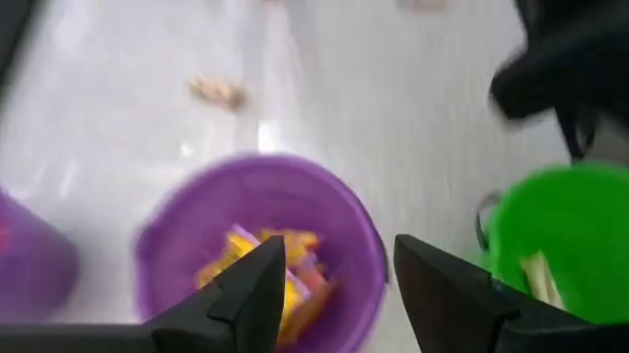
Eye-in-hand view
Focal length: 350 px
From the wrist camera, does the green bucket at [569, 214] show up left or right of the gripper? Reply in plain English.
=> To grasp the green bucket at [569, 214], the jaws have to slide right.
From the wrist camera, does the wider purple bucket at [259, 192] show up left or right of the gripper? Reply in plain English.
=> To grasp the wider purple bucket at [259, 192], the jaws have to slide left.
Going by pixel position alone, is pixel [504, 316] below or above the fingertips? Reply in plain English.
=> In the photo, pixel [504, 316] is below the fingertips.
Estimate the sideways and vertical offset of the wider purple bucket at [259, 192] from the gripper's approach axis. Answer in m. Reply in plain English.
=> The sideways and vertical offset from the gripper's axis to the wider purple bucket at [259, 192] is 0.050 m left and 0.040 m down.
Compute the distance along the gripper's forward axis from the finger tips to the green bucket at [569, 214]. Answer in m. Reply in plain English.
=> Along where the gripper points, the separation between its tips and the green bucket at [569, 214] is 0.162 m.
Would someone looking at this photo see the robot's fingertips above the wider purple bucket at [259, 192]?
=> No.
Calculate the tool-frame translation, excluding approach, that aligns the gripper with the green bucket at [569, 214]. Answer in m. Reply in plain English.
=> In the tool frame, pointing the fingers straight at the green bucket at [569, 214] calls for a shift of 0.203 m right and 0.054 m down.
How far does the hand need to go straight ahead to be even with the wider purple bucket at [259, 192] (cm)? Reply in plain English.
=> Counting only the direction the gripper points, the wider purple bucket at [259, 192] is ahead of the jaw tips by 17.7 cm.
